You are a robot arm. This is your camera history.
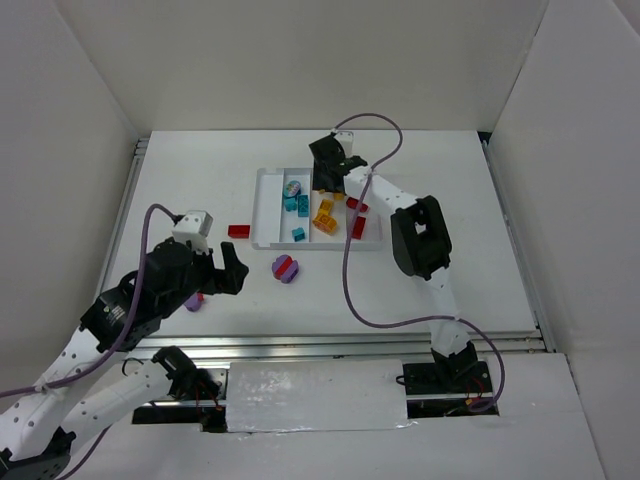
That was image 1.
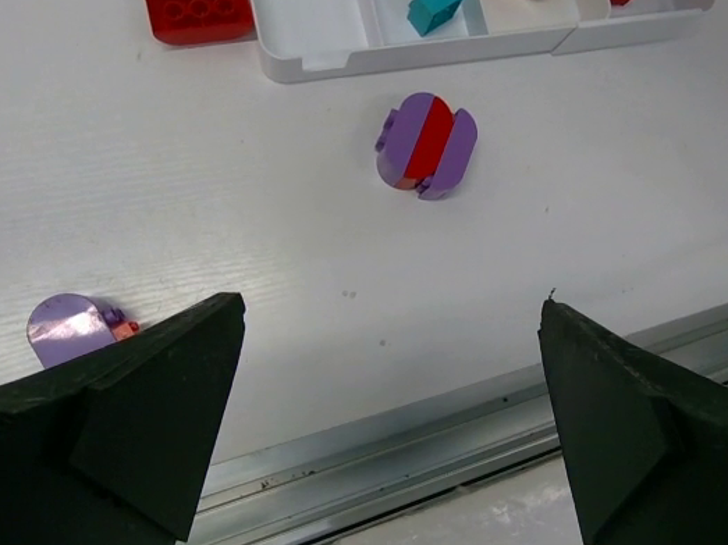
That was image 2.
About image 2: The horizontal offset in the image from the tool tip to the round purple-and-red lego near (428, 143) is 16mm to the right.
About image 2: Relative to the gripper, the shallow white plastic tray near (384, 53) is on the left.
